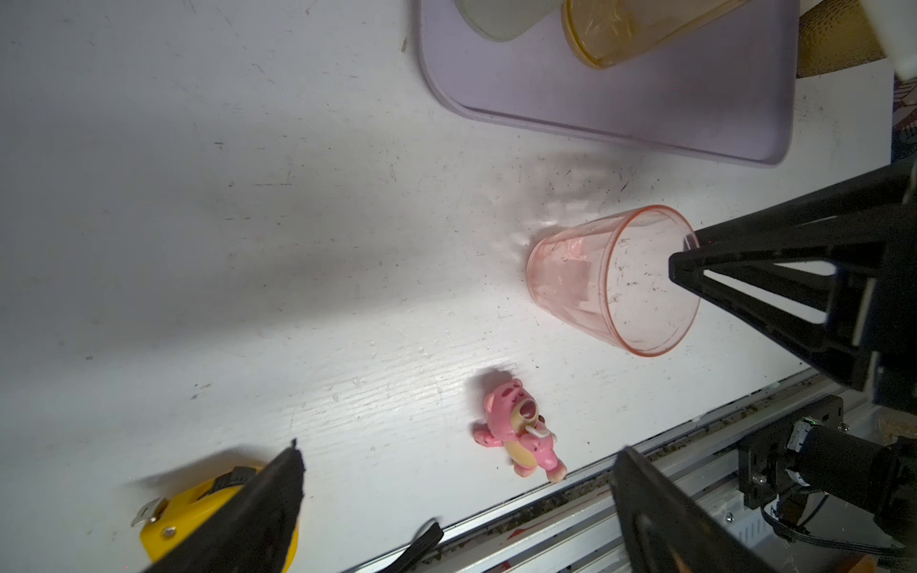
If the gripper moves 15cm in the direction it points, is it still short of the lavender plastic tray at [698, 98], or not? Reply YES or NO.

YES.

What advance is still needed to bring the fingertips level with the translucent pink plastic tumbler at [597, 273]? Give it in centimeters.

7.9cm.

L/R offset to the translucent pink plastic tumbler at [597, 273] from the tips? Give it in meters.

Right: 0.070m.

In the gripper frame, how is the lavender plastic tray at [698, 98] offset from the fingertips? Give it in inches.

Right: 8.5in; up: 3.7in; forward: 10.0in.

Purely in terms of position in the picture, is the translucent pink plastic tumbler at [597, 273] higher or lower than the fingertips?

Higher.

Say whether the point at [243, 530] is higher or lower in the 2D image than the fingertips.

Lower.

